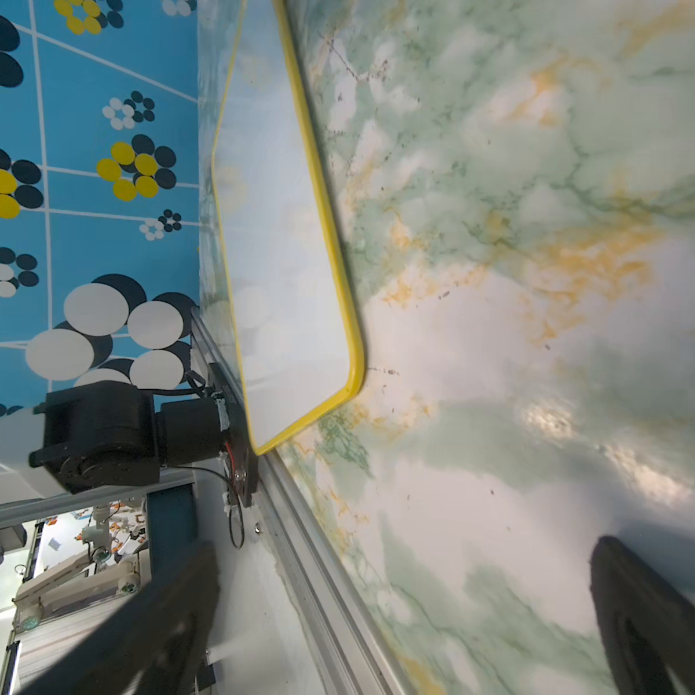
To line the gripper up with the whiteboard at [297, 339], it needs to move 5.8 centimeters left.
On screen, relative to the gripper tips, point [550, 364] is higher.
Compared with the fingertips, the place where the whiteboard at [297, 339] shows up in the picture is higher.
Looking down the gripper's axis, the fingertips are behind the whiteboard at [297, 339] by 14.8 centimeters.
